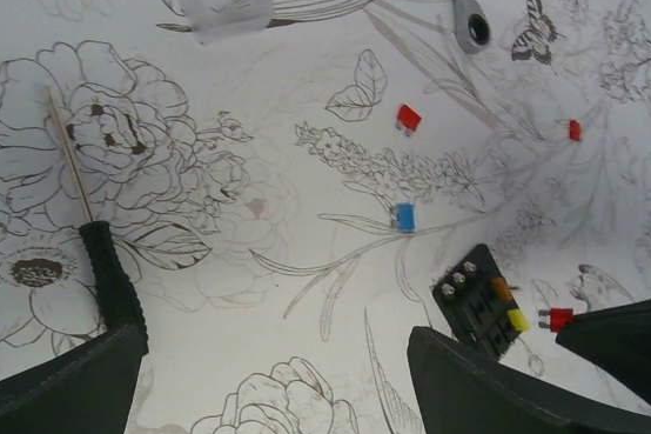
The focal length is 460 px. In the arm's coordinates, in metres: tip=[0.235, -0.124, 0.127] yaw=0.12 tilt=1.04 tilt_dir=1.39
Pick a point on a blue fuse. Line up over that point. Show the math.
Blue fuse: pixel (404, 209)
Going straight down, the gripper lands at: (170, 329)
Offset right in the image ≈ 0.171 m
Offset up in the image ≈ 0.086 m
Image right, in the arm's axes = (cos(yaw), sin(yaw)) = (cos(0.12), sin(0.12)) = (0.993, 0.120)
Image up, in the arm's axes = (-sin(yaw), cos(yaw)) = (-0.120, 0.993)
Move = offset right × image right + offset up × image up = 0.171 × (0.993, 0.120) + 0.086 × (-0.120, 0.993) = (0.159, 0.106) m
Goal = tip + move = (0.235, -0.124) + (0.159, 0.106) = (0.394, -0.018) m
Distance to move = √(0.159² + 0.106²) = 0.191 m
Lined up before moving (within 0.02 m)? 0.191 ≥ 0.02, so no
